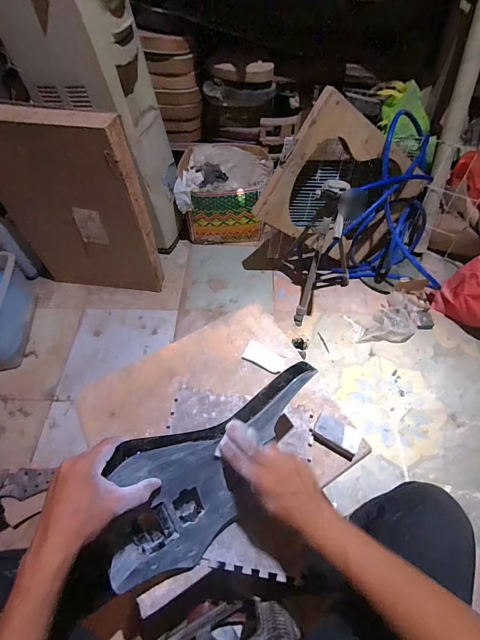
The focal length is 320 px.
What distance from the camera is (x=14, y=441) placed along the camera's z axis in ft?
3.428

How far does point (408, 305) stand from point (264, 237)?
2.308 feet

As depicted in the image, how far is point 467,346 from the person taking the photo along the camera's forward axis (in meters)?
1.247

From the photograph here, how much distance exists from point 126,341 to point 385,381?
0.972 metres

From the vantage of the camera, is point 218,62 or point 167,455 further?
point 218,62

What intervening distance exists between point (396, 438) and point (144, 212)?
3.788 ft

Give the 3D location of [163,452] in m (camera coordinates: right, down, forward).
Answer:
(-0.100, 0.173, 0.416)

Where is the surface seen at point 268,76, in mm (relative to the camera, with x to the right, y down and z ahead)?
(119, -1008, 1323)

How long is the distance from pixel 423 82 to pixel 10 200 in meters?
1.753

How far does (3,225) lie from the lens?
1216 millimetres

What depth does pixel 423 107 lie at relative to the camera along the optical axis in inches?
54.20

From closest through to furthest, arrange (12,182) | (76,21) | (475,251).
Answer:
(76,21) → (12,182) → (475,251)

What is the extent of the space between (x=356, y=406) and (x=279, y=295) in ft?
1.757

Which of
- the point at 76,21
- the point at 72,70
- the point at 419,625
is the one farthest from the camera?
the point at 72,70

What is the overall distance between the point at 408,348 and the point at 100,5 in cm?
147.0

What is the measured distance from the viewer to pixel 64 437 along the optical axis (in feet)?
3.532

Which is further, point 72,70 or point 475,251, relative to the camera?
point 475,251

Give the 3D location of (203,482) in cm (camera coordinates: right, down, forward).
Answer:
(-5.4, 23.8, 46.9)

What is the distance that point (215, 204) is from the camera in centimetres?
133.1

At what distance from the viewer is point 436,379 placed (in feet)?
3.813

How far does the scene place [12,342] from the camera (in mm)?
1151

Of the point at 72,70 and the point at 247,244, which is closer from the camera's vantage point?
the point at 72,70

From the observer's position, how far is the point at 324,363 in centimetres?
121.6
